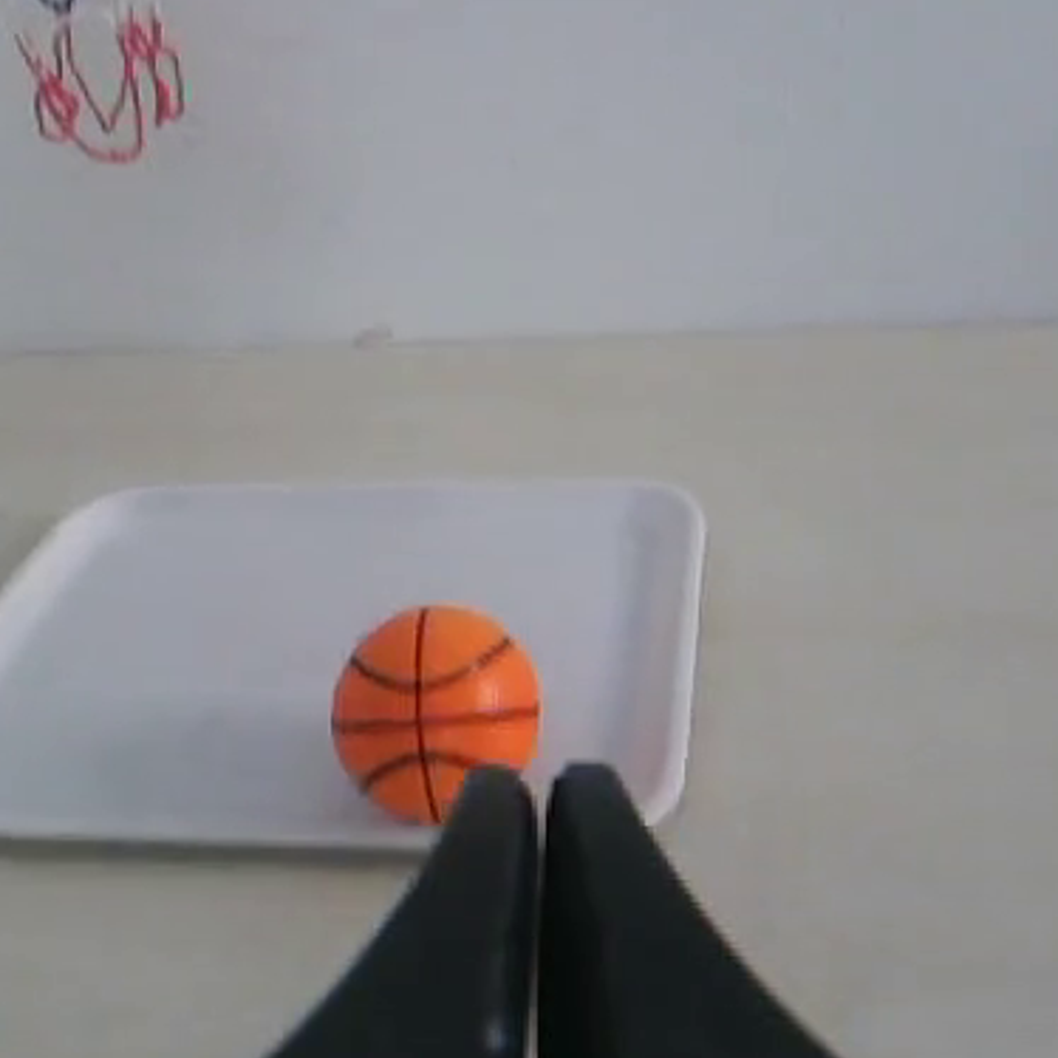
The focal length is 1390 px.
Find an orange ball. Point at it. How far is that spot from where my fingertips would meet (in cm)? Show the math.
Where the fingertips would meet: at (544, 867), depth ≈ 12.0 cm
Orange ball: at (437, 697), depth ≈ 38.1 cm
Forward = object depth - fingertip depth = 38.1 - 12.0 = 26.1 cm
Right of the fingertips ≈ -3.1 cm
Down from the fingertips ≈ 2.3 cm
Straight-line distance = √(forward² + right² + down²) = √(26.1² + (-3.1)² + 2.3²) = 26.4 cm
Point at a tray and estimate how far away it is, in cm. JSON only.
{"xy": [137, 694], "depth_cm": 48.0}
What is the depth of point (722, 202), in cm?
65.3
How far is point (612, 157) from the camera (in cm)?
65.0
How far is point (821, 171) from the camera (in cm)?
63.7
